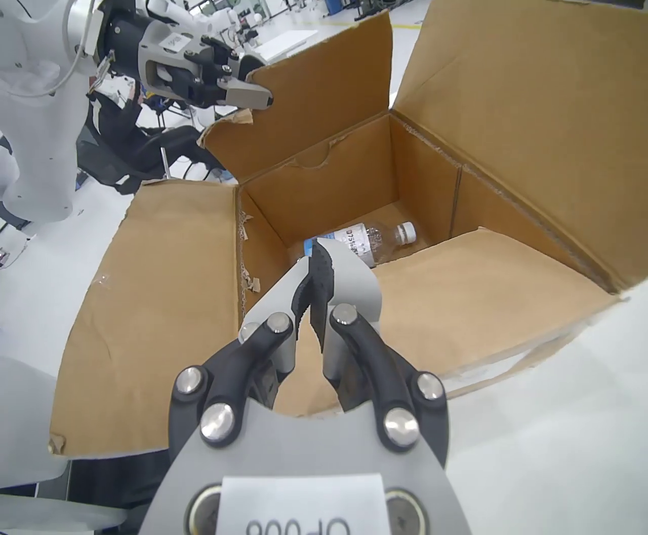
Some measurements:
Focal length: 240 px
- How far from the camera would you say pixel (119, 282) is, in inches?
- That's 8.3 inches.
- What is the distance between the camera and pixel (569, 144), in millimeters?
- Maybe 135 millimeters.
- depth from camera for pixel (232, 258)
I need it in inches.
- Looks like 10.0 inches.
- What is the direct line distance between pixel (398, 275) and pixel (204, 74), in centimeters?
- ~25.2 centimeters
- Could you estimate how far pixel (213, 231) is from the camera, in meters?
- Roughly 0.275 meters from the viewpoint.
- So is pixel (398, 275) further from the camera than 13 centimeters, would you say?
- yep
